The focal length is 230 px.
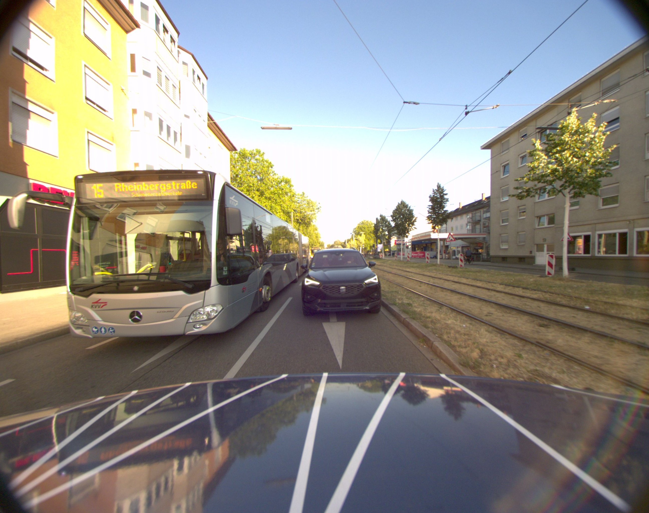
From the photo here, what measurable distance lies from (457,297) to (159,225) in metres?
8.05

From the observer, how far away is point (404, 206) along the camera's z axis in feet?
99.0

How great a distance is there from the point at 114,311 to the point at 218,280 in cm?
149

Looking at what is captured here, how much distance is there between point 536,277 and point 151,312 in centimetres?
1554

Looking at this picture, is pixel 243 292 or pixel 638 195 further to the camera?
pixel 638 195

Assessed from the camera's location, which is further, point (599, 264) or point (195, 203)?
point (599, 264)

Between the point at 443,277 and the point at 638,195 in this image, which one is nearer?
the point at 443,277

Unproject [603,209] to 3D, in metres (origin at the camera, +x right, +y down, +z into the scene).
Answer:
(20.45, -3.63, 16.76)

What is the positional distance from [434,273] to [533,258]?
1527 cm

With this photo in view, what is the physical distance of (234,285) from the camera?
13.1 ft

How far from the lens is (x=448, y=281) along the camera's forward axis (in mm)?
10953

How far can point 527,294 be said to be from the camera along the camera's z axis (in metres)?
7.74

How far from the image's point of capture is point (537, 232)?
2200 cm

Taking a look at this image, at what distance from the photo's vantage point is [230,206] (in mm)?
4017

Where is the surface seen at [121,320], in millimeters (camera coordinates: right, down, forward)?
(-2950, 885, 3291)

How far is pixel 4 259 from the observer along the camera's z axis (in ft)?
23.3

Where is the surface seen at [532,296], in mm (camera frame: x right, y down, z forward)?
(6794, 1218, 7478)

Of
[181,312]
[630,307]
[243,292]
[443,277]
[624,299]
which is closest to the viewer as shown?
[181,312]

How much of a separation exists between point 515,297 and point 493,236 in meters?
25.2

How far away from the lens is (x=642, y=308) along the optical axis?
5.70 m

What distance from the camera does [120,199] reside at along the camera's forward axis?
3.58 m

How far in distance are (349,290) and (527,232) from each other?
88.9 ft

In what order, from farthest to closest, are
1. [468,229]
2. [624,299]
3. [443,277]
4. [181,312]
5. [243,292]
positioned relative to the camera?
[468,229]
[443,277]
[624,299]
[243,292]
[181,312]
